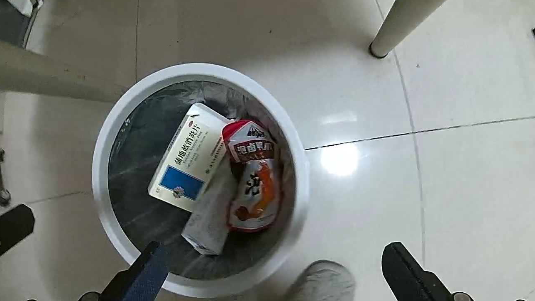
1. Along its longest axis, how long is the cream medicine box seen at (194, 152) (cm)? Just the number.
13.3
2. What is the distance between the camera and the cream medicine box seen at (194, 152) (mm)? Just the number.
315
